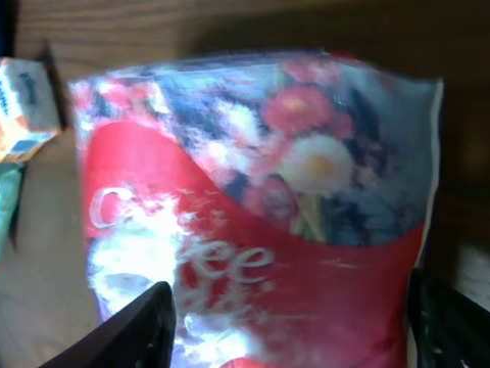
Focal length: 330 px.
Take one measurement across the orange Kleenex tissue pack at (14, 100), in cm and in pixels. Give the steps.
True size ≈ 7.6 cm
Opposite edges: (5, 57), (28, 159)
Size in pixels = √((28 − 5)² + (159 − 57)²) = 105 px
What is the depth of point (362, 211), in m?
0.081
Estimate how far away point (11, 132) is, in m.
0.218
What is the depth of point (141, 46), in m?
0.180
